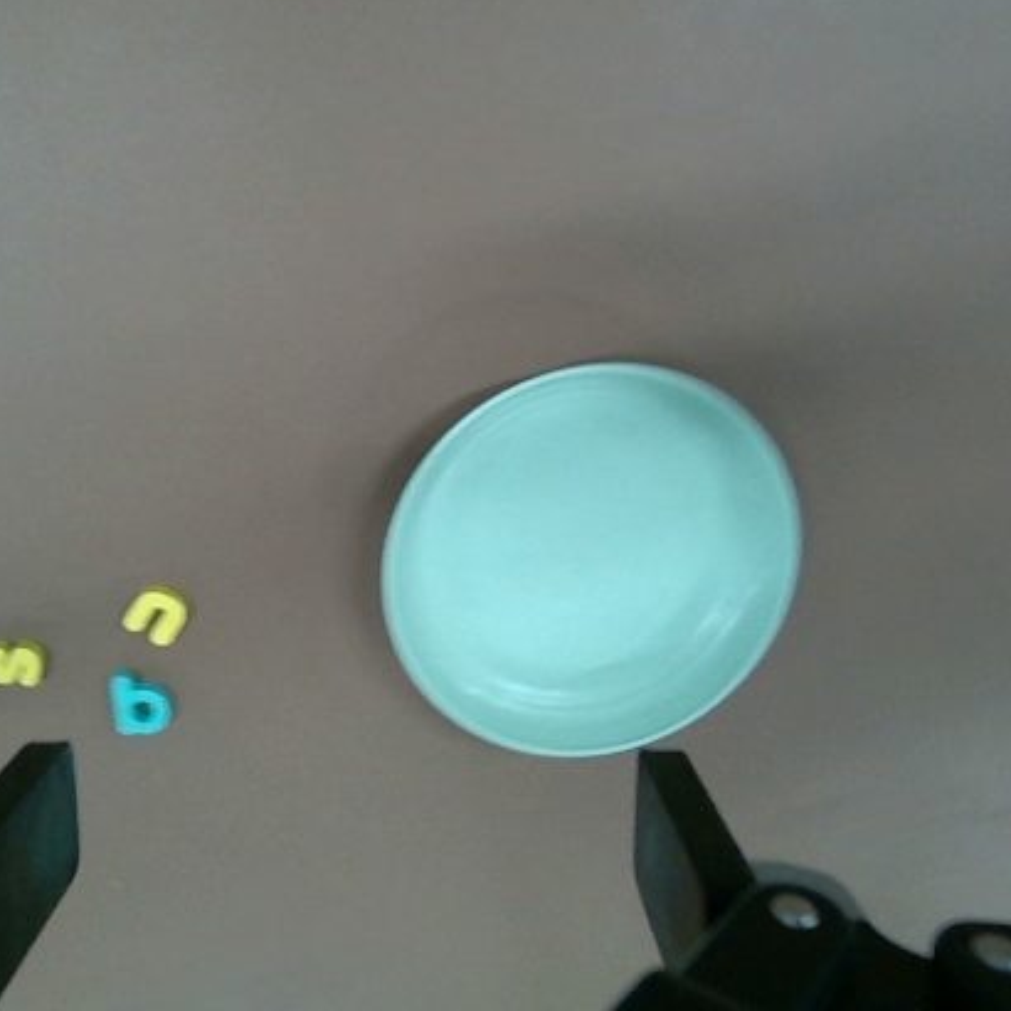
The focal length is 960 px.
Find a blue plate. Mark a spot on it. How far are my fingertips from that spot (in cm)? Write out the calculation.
Where the fingertips would meet: at (364, 770), depth ≈ 16.4 cm
Blue plate: at (595, 543), depth ≈ 46.7 cm
Ahead = object depth - fingertip depth = 46.7 - 16.4 = 30.3 cm
Right of the fingertips ≈ 9.3 cm
Down from the fingertips ≈ -0.1 cm
Distance = sqrt(ahead^2 + right^2 + down^2) = sqrt(30.3^2 + 9.3^2 + (-0.1)^2) = 31.7 cm
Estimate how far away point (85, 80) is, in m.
0.391
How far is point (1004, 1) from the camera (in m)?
0.423
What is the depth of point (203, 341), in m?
0.424
